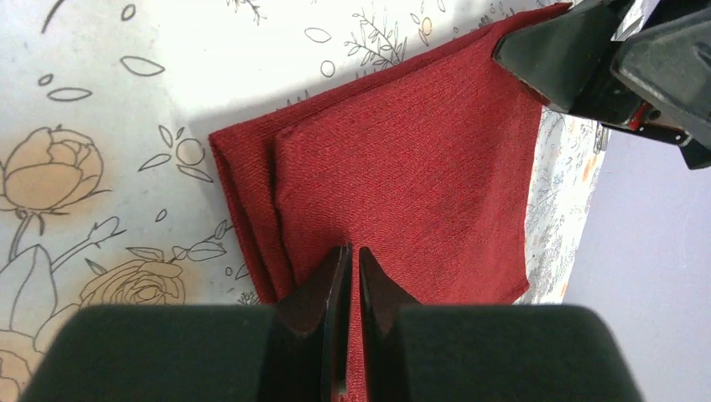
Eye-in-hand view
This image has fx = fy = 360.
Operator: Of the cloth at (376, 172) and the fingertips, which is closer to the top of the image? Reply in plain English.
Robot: The cloth at (376, 172) is nearer the top of the image than the fingertips.
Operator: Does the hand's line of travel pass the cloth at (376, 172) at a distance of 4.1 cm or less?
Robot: Yes
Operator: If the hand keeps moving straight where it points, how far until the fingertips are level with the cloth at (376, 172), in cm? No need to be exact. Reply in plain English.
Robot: The remaining forward travel before the fingers are even with the cloth at (376, 172) is 2 cm.
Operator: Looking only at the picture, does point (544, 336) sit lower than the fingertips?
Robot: Yes.
